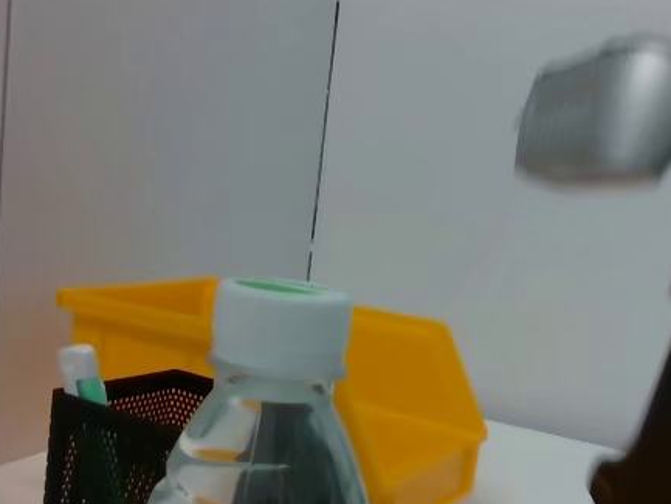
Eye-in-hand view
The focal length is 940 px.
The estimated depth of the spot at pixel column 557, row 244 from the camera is 841mm.
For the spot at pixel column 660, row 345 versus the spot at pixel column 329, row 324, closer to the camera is the spot at pixel column 329, row 324.
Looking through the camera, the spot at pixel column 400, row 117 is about 893mm away.
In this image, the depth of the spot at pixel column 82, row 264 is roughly 633mm.
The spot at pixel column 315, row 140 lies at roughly 908mm from the camera.
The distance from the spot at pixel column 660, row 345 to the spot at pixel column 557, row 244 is 122mm.
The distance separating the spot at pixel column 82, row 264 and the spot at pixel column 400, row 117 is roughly 372mm.
